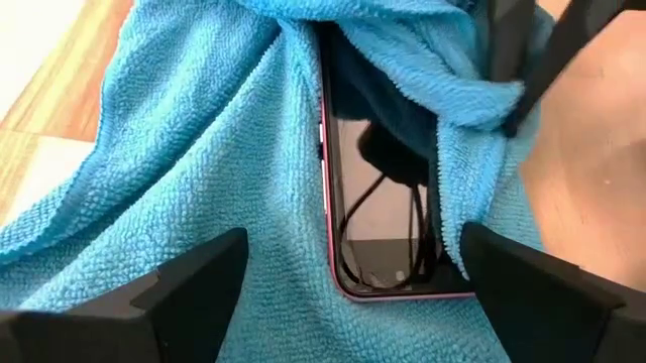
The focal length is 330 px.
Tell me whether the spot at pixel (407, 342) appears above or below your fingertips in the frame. below
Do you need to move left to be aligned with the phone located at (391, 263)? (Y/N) N
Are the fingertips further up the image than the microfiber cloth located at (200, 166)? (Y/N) N
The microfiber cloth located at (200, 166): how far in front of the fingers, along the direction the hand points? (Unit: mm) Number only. 7
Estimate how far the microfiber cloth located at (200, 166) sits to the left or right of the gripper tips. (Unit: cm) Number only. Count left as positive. 5.2
